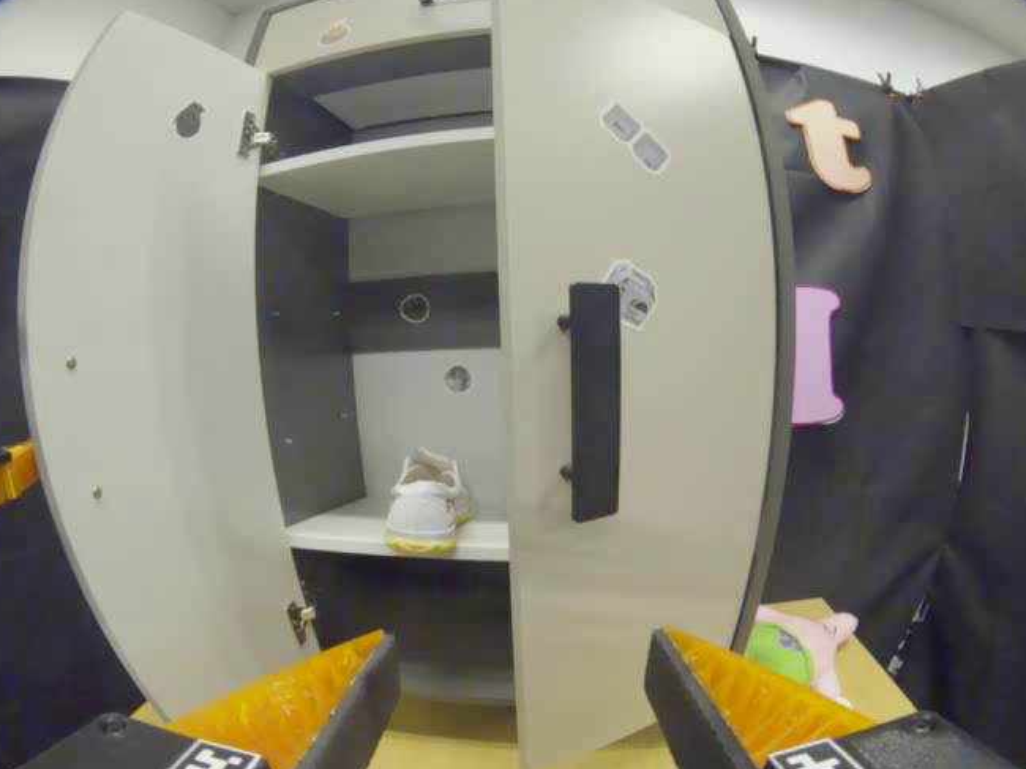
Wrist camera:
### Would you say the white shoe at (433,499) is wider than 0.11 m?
no

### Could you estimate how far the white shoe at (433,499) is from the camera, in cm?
47 cm

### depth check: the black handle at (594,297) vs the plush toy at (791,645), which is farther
the plush toy

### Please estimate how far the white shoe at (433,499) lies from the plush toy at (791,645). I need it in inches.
23 in

